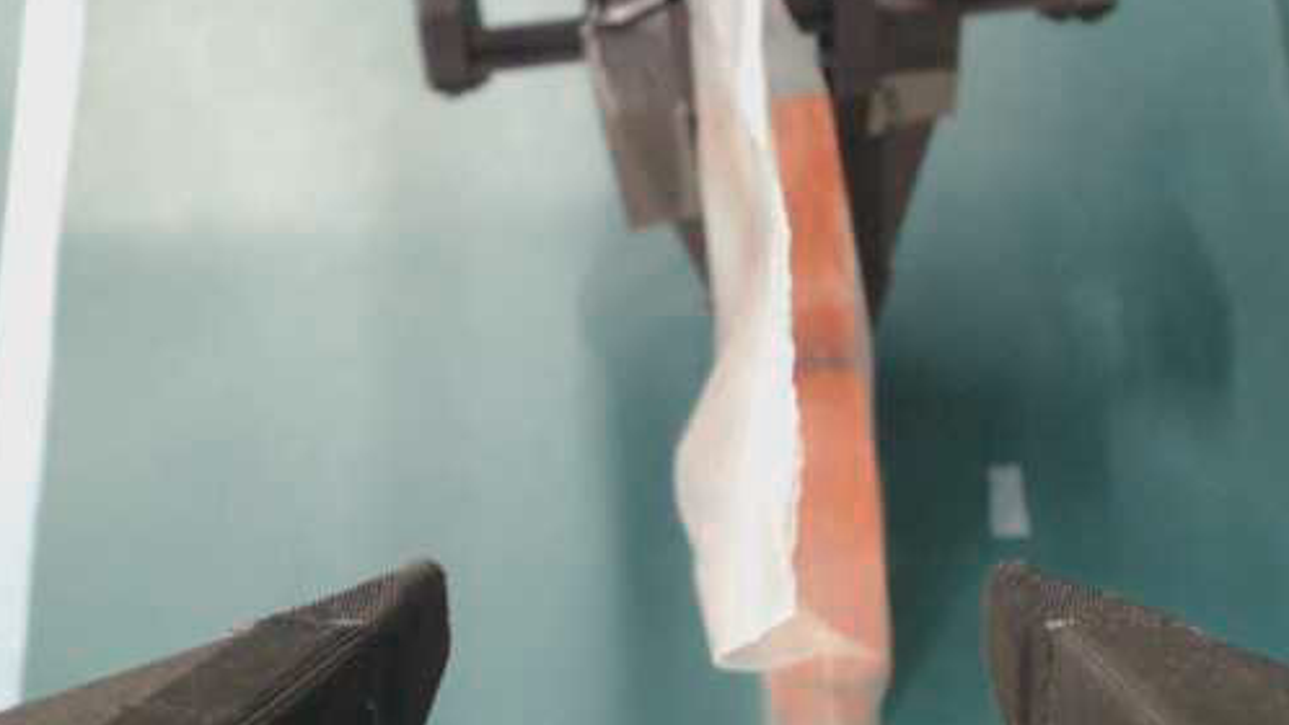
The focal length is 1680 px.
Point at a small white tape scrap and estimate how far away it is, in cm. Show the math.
Position in the image: (1008, 498)
Edges: (1007, 464), (1011, 539)
Size in the image = √((1011 − 1007)² + (539 − 464)²) = 75 px
Actual size ≈ 1.9 cm
Distance = focal length × actual size / size in the image = 1680 × 1.9 / 75 = 42.6 cm
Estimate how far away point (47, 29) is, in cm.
48.0
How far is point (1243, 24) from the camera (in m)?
0.454
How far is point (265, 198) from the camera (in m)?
0.459
